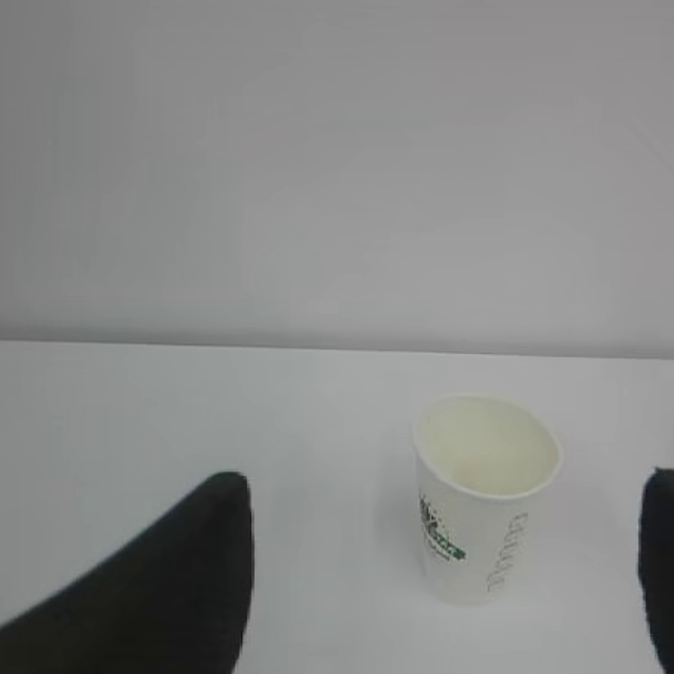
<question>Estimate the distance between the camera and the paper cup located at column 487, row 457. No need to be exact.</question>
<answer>19 in</answer>
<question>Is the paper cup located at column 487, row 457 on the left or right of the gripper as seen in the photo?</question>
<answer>Right</answer>
